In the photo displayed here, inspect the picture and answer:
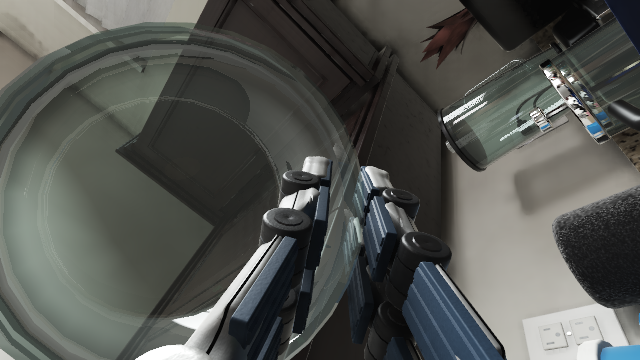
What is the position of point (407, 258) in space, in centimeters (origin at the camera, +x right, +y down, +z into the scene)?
(2.5, 2.2, 9.3)

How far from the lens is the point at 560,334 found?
1.502 feet

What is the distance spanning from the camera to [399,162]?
0.862 m

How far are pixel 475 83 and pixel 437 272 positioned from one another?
126.9 cm

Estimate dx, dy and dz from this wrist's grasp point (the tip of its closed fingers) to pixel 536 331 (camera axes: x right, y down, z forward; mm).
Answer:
(315, 206, 340)

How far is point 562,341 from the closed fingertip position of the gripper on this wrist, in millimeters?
489

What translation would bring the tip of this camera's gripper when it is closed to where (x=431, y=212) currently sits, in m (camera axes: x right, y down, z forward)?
(0.278, 0.063, 0.690)

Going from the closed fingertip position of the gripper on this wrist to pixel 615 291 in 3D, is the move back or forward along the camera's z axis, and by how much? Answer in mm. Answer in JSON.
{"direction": "forward", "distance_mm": 209}

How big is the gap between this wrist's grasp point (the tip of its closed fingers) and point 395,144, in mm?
789

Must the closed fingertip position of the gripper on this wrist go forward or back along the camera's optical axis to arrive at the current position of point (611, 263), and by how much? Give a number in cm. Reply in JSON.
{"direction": "forward", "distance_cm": 20.4}

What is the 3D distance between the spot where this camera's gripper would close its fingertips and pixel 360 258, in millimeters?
20

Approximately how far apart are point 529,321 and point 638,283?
19.7cm

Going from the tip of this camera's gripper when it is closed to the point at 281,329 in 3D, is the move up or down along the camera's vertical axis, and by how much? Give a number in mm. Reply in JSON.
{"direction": "down", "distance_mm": 24}

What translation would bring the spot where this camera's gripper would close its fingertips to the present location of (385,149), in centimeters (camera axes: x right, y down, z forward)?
(16.2, -9.9, 70.0)

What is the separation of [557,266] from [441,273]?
586 millimetres

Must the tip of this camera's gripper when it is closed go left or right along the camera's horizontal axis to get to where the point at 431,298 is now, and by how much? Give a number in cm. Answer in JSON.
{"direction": "right", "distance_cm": 1.9}

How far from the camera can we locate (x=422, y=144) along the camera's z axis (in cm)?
103.0

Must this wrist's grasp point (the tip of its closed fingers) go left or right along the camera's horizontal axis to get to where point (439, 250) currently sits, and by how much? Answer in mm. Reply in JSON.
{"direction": "right", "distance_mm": 26}

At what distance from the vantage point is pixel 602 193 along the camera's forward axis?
0.561 m

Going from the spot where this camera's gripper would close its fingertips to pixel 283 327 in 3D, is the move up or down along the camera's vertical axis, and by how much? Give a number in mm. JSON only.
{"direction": "down", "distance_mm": 24}
